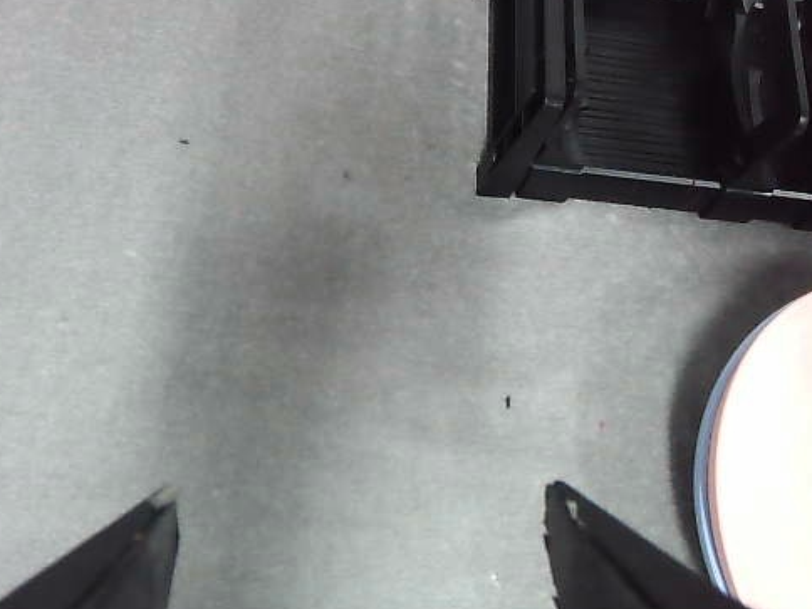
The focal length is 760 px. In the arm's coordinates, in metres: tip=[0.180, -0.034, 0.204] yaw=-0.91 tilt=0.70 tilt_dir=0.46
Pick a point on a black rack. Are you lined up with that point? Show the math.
Black rack: at (717, 103)
Spot straight below the gripper: (289, 554)
Offset right in the image ≈ 0.200 m
Offset up in the image ≈ 0.209 m
Image right, in the arm's axes = (cos(yaw), sin(yaw)) = (cos(-0.91), sin(-0.91)) = (0.614, -0.790)
Image up, in the arm's axes = (-sin(yaw), cos(yaw)) = (0.790, 0.614)
Move = offset right × image right + offset up × image up = 0.200 × (0.614, -0.790) + 0.209 × (0.790, 0.614) = (0.288, -0.030) m
New position = tip + move = (0.180, -0.034) + (0.288, -0.030) = (0.468, -0.064) m
Distance to move = √(0.288² + (-0.030)²) = 0.290 m
Lined up (within 0.02 m)? 0.290 ≥ 0.02, so no
